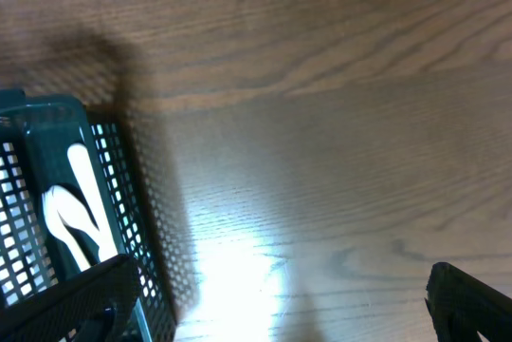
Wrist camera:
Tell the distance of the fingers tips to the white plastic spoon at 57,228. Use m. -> 0.332 metres
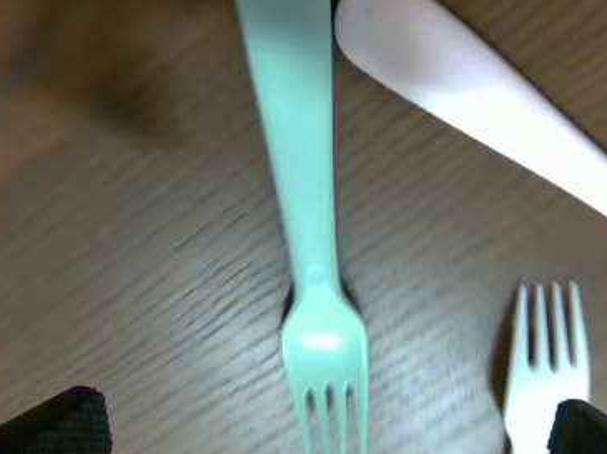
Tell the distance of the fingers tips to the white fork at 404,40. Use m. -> 0.089 metres
